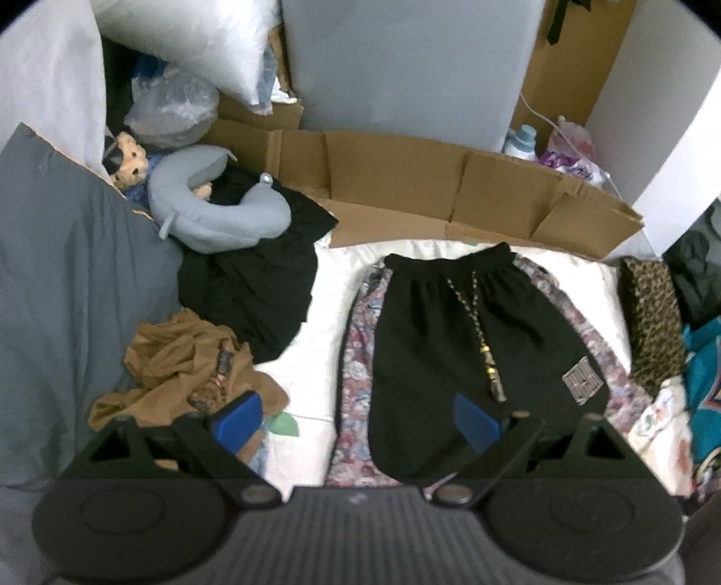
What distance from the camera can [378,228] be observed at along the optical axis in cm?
75.2

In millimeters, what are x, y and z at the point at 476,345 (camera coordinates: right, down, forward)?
(212, 50, 598)

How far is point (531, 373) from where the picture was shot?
23.13 inches

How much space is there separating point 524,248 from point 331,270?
453 mm

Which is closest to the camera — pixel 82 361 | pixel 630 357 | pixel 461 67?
pixel 82 361

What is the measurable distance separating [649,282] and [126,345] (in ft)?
3.627

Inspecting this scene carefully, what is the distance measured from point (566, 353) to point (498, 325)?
6.54 inches

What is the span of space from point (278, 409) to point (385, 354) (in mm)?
210

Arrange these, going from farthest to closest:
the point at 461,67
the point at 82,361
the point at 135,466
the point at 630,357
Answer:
the point at 630,357 → the point at 461,67 → the point at 82,361 → the point at 135,466

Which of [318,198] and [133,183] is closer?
[133,183]

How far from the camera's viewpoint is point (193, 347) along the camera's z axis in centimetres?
46.3

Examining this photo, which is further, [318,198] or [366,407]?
[318,198]

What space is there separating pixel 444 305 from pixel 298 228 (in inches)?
13.17

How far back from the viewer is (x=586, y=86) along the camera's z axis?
1.811ft

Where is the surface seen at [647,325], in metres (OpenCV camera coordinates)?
(0.653, 0.016, 0.565)

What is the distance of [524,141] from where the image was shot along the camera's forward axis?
558 mm

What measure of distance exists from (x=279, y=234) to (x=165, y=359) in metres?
0.308

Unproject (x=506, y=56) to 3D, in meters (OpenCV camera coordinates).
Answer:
(0.251, -0.456, 0.412)

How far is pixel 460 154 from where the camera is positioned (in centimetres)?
60.1

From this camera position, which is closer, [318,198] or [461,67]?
[461,67]

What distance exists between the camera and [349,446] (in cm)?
54.2

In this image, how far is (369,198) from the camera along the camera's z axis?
79.0 cm

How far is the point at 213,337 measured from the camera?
1.649ft
